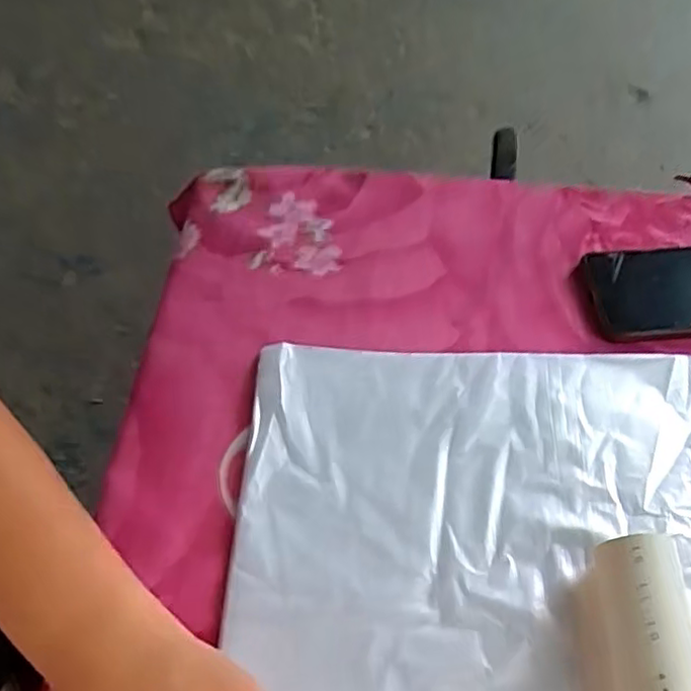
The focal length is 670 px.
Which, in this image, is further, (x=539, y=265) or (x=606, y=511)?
(x=539, y=265)

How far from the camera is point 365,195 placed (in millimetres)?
512

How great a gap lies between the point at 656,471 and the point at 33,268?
3.908 ft

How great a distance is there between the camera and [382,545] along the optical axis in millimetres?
338

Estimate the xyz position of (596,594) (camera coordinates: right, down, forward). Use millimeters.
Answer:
(124, 123, 302)

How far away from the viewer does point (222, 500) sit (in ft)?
1.205

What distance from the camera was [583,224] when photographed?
49.9 cm

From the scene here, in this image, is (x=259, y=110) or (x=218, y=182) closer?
(x=218, y=182)

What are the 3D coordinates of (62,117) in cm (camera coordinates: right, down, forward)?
(-53.0, -41.6, 143.4)

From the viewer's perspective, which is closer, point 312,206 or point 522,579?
point 522,579

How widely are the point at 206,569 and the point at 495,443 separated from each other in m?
0.174

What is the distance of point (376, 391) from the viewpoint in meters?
0.401

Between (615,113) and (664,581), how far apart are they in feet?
4.976

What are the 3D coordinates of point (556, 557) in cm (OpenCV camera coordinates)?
(11.2, 11.3, 32.9)

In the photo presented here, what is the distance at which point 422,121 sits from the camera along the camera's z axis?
1.513 meters

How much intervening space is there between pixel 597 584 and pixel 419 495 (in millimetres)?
105

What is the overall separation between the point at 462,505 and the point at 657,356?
0.164m

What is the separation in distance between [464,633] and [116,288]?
1047mm

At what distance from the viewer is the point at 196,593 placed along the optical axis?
33.5 cm

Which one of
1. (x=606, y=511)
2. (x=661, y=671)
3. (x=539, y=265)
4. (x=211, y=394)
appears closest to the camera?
(x=661, y=671)

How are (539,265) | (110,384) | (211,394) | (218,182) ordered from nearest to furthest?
(211,394)
(539,265)
(218,182)
(110,384)

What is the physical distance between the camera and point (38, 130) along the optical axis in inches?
57.49

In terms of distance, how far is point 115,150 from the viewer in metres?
1.392
